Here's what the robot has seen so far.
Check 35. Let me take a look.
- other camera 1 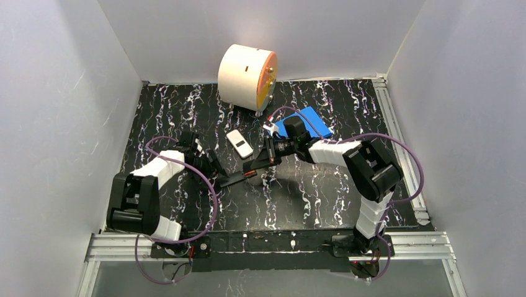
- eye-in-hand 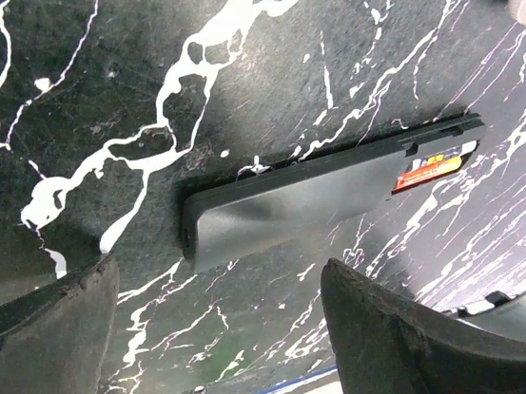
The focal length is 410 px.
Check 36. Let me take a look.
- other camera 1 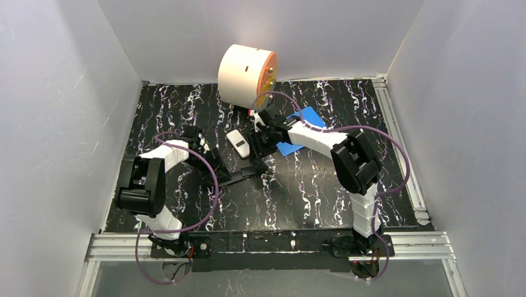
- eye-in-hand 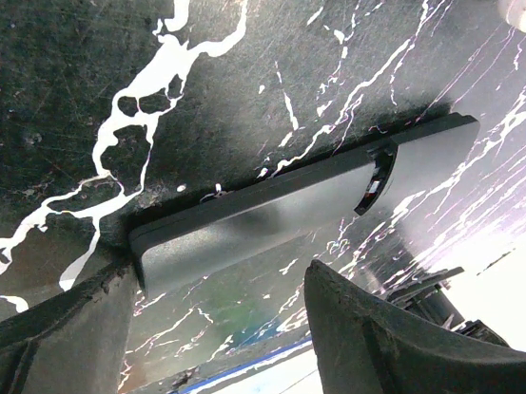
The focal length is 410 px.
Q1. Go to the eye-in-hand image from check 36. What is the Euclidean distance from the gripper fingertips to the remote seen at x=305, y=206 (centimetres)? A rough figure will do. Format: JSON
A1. {"value_cm": 4}

